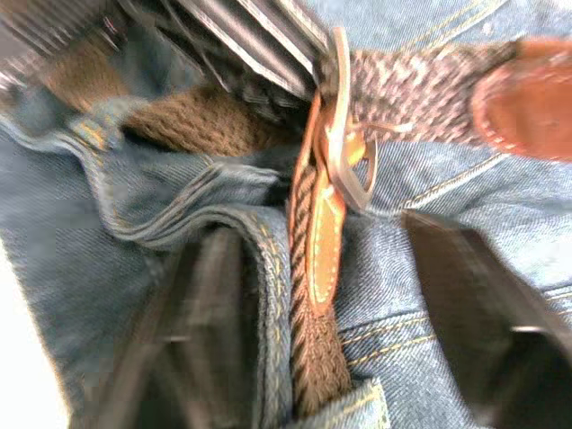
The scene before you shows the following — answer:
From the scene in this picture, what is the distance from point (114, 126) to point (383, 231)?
3.63 inches

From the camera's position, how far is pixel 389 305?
0.342 ft

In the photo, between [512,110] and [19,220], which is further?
[19,220]

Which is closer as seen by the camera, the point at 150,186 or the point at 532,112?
the point at 532,112

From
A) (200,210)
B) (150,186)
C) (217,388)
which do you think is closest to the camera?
(217,388)

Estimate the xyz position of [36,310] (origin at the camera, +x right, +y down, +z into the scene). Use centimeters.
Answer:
(-7.5, 2.9, 10.6)

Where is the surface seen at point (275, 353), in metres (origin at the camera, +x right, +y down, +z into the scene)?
(-0.002, 0.027, 0.070)

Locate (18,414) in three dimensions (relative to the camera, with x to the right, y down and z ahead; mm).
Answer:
(-75, 56, 99)

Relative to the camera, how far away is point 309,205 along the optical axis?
0.079 metres

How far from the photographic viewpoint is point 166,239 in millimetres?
99

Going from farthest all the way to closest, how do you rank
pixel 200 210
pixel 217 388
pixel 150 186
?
pixel 150 186 → pixel 200 210 → pixel 217 388

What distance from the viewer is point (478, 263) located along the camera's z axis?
0.225 ft

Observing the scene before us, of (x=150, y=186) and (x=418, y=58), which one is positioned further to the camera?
(x=150, y=186)

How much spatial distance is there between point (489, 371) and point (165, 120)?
0.103 m

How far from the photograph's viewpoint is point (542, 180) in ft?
0.456

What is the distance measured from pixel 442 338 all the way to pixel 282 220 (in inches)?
1.74

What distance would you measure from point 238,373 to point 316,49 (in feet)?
0.238

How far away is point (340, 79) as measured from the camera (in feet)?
0.265

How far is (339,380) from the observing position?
82 mm

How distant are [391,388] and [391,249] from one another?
41 mm

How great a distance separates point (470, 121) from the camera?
8.7 centimetres

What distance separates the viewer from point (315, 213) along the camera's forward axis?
0.078m

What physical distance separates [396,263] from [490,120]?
0.161ft
